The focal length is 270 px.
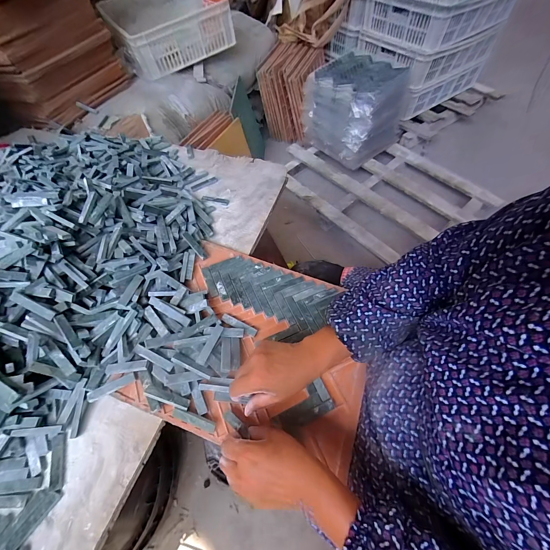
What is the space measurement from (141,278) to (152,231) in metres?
0.10

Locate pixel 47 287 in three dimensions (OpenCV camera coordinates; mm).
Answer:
(-341, 19, 407)

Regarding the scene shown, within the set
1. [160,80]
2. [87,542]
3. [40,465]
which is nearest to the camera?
[87,542]

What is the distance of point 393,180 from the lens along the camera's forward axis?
1.18 m

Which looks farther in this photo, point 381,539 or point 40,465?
point 40,465

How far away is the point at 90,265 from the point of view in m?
0.44

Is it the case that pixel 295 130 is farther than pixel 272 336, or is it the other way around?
pixel 295 130

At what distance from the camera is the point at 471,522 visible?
0.821 feet

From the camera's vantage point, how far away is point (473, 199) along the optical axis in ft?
3.52

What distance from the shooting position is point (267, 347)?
36.3cm

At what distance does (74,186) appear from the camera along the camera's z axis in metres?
0.50

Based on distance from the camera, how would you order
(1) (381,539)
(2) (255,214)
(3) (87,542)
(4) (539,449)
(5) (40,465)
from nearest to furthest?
(4) (539,449) → (1) (381,539) → (3) (87,542) → (5) (40,465) → (2) (255,214)

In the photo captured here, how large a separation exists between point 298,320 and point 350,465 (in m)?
0.21

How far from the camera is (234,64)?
1208 mm

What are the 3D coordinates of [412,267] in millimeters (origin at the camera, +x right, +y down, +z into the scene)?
(177, -10, 349)

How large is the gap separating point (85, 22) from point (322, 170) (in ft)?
3.02

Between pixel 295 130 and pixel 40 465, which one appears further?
pixel 295 130

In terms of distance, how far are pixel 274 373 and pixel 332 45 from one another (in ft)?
6.16

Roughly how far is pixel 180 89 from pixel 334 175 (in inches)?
27.33

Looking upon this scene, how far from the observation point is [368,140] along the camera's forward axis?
1.14 metres

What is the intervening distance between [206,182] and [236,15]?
1.36 m

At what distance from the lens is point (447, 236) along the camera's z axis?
33.1 cm

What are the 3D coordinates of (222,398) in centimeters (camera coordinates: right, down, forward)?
(-7.5, 17.8, 39.0)
